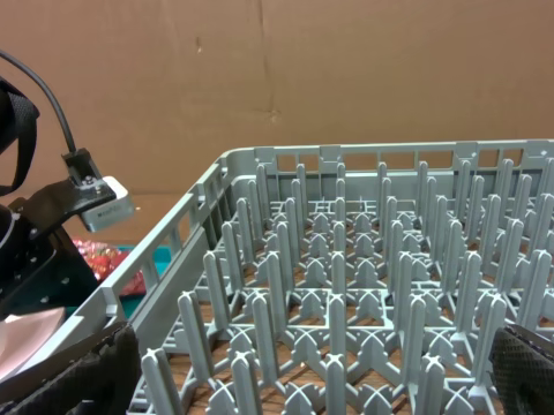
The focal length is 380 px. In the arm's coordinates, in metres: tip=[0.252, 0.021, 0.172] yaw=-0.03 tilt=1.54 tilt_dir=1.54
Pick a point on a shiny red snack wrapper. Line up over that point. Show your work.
Shiny red snack wrapper: at (104, 257)
Spot straight below the gripper: below the image
Error right in the image: about -0.256 m
Error up in the image: about 0.289 m
Image right, in the arm's axes = (cos(yaw), sin(yaw)) = (cos(-0.03), sin(-0.03)) = (1.000, -0.030)
Image up, in the arm's axes = (-sin(yaw), cos(yaw)) = (0.030, 1.000)
Move = error right * image right + error up * image up = -0.256 * (1.000, -0.030) + 0.289 * (0.030, 1.000) = (-0.247, 0.297) m
New position = tip + move = (0.252, 0.021) + (-0.247, 0.297) = (0.005, 0.318) m
Distance to move = sqrt((-0.247)^2 + 0.297^2) = 0.386 m
Lined up to begin with (within 0.02 m)? 0.386 >= 0.02, so no
